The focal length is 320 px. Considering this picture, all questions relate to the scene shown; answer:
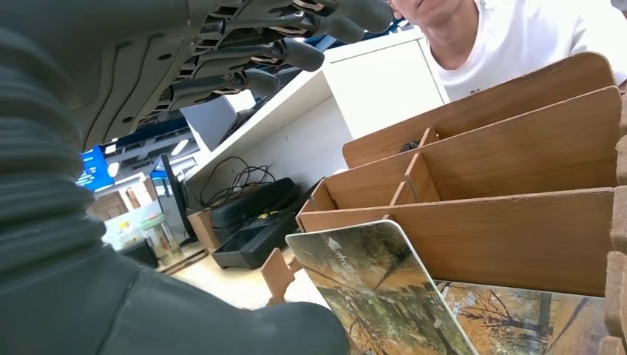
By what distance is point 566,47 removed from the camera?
0.528 meters

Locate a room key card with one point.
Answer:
[370,289]
